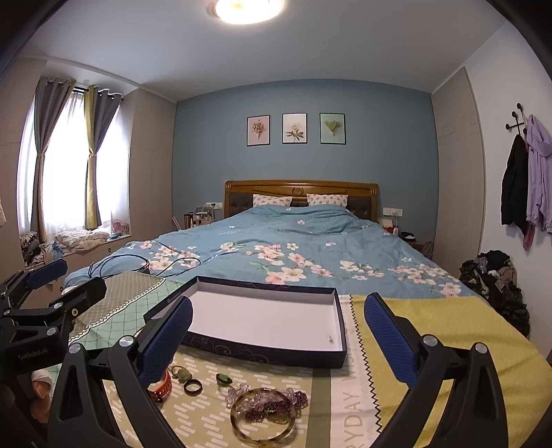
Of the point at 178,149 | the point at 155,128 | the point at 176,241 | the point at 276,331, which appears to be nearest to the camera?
the point at 276,331

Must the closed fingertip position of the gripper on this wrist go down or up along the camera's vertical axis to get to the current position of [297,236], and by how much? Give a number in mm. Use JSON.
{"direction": "up", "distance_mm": 50}

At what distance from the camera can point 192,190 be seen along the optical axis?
2.754m

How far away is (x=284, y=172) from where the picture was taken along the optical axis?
2435 mm

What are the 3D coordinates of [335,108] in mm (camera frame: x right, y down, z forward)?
(706, -1566, 2135)

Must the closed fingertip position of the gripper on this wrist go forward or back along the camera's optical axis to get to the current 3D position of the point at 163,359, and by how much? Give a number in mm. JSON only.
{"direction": "back", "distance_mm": 61}

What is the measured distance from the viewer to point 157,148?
2.382m

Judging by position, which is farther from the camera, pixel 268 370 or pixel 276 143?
pixel 276 143

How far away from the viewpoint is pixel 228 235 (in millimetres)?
1232

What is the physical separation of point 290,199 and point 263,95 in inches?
57.00

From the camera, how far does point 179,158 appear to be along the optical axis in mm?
2715

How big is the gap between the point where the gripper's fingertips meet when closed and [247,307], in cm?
27.5

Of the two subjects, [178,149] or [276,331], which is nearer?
[276,331]

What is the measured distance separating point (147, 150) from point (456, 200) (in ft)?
12.261

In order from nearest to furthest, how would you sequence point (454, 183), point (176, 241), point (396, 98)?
point (176, 241), point (454, 183), point (396, 98)

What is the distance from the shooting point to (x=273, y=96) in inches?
89.05

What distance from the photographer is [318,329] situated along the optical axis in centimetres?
31.5

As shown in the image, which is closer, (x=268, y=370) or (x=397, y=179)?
(x=268, y=370)

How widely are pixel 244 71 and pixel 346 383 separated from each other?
2.823m

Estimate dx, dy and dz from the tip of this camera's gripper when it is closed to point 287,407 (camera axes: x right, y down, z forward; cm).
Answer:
(0.9, 13.1, 3.2)

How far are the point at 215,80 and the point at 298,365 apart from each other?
298.5 centimetres

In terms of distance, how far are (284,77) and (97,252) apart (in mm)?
2984

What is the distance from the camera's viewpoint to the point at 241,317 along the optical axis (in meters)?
0.348

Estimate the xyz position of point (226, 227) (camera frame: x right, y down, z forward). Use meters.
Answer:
(-0.385, -0.087, 1.572)

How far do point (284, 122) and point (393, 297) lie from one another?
7.803ft

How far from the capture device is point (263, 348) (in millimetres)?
235

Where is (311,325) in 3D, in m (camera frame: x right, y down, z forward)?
(0.056, 0.143, 0.329)
